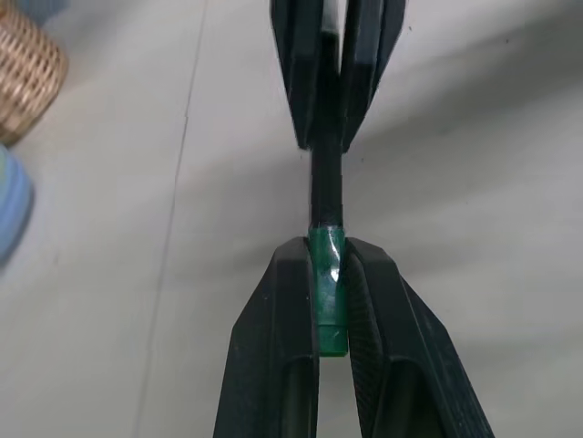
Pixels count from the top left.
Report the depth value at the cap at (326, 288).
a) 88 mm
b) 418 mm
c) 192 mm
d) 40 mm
a
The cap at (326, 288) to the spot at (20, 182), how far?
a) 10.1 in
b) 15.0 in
b
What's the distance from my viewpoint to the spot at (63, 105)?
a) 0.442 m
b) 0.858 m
a
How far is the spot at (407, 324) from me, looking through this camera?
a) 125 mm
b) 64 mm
b
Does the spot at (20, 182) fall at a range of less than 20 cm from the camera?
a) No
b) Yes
a
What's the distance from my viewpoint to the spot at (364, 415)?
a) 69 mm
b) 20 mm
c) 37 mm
a
